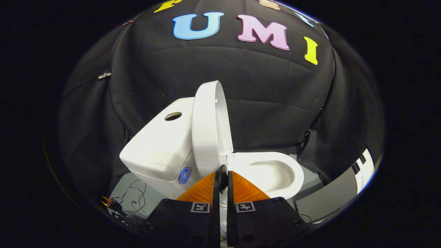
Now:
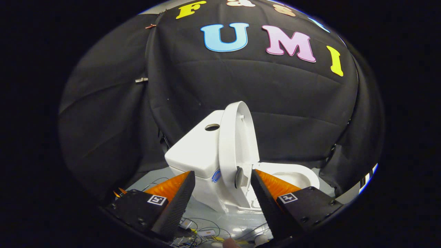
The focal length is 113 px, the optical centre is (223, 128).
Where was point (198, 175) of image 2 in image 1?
[161, 178]
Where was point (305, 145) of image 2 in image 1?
[279, 132]
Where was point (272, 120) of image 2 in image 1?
[242, 108]
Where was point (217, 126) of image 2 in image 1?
[180, 114]
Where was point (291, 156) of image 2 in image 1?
[265, 144]
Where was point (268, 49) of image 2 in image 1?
[239, 36]
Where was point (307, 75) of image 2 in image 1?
[280, 62]
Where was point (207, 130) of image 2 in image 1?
[168, 119]
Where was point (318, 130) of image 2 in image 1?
[291, 116]
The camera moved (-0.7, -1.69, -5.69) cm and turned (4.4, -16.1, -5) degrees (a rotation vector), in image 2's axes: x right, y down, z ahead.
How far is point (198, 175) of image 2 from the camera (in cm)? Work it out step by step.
Match in image 1: (161, 178)
Lens distortion: too large to triangulate
Depth by eye ≈ 21.5 cm
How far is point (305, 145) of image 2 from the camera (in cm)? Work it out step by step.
Match in image 1: (279, 132)
Lens distortion: too large to triangulate
Depth by eye ≈ 77.0 cm
